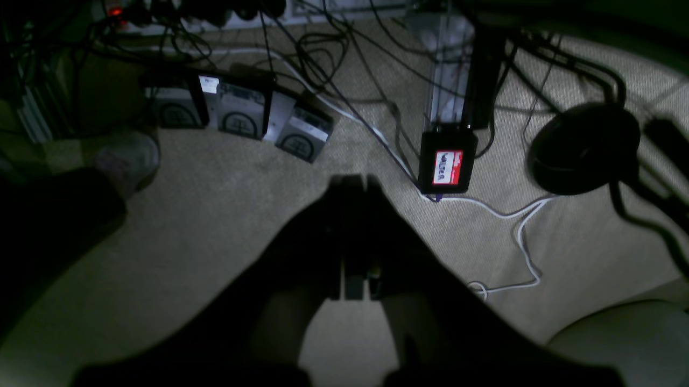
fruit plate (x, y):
no fruit plate visible
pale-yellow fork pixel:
pale-yellow fork not visible
